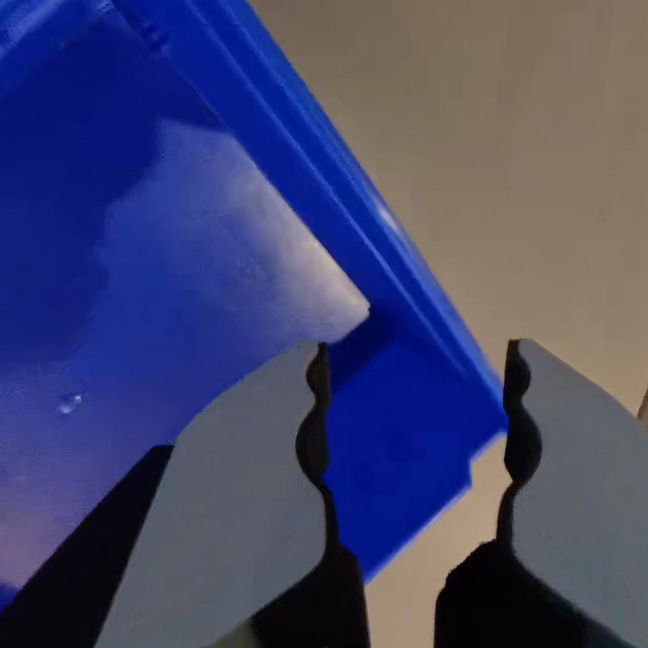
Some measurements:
the surface at (x=362, y=532) z-depth: 24 centimetres
the surface at (x=168, y=66) z distance from camera: 23 centimetres
the surface at (x=122, y=396) distance from lens: 27 centimetres
the surface at (x=636, y=266) distance to camera: 34 centimetres
the surface at (x=37, y=598) distance from lens: 7 centimetres
